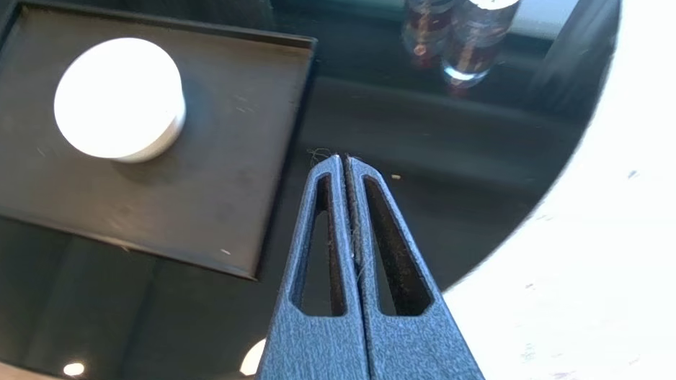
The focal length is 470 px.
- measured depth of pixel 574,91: 450mm
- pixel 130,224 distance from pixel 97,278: 58mm
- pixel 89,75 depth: 436mm
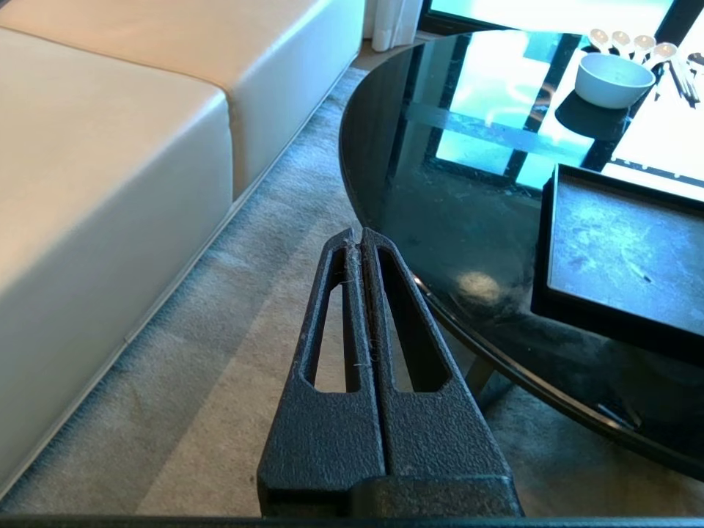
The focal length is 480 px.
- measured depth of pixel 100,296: 633mm
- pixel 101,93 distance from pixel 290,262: 531mm
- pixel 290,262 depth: 1113mm
